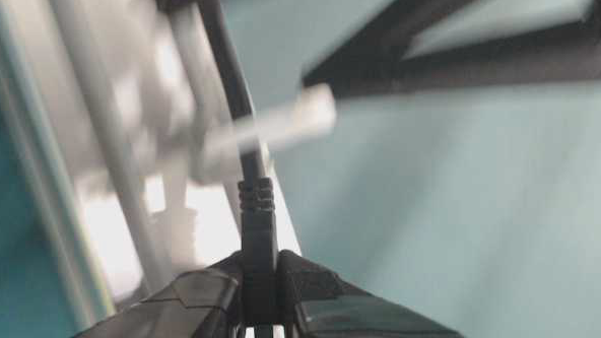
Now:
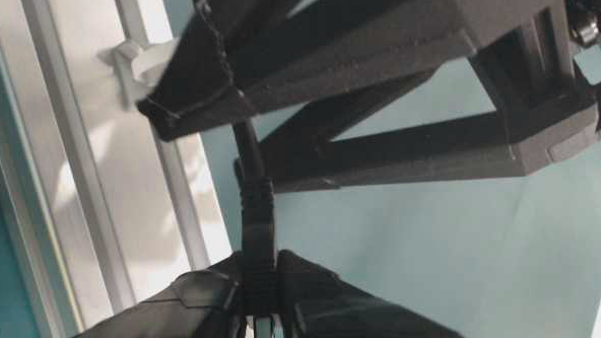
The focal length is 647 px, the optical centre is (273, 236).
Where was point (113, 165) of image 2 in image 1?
[184, 246]
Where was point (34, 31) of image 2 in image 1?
[88, 102]
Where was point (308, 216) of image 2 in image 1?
[406, 261]
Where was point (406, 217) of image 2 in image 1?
[518, 248]
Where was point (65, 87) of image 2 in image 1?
[127, 163]
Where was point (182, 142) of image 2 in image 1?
hidden
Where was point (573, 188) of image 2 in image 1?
out of view
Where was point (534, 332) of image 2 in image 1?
out of view
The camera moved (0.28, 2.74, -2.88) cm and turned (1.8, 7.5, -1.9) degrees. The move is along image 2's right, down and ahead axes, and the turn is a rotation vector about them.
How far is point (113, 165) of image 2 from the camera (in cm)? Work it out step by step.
Match in image 1: (184, 246)
Lens distortion: small
With the camera's turn undone = (184, 246) rotated by (-1.8, -7.5, 1.9) degrees = (95, 262)
Disparity in y = 262 − 165 = 97 px
Pixels from centre = 262 − 236 = 26 px
Depth = (focal length × move down − pixels from centre × move ahead) ÷ disparity = (647 × 2.74 − 26 × (-2.88)) ÷ 97 = (1772.78 − (-74.88)) ÷ 97 = 1847.66 ÷ 97 = 19.0 cm
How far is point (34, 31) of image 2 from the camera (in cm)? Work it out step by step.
Match in image 1: (88, 102)
Lens distortion: small
With the camera's turn undone = (88, 102) rotated by (-1.8, -7.5, 1.9) degrees = (-2, 110)
Disparity in y = 110 − 31 = 79 px
Pixels from centre = 110 − 236 = -126 px
Depth = (focal length × move down − pixels from centre × move ahead) ÷ disparity = (647 × 2.74 − (-126) × (-2.88)) ÷ 79 = (1772.78 − 362.88) ÷ 79 = 1409.9 ÷ 79 = 17.8 cm
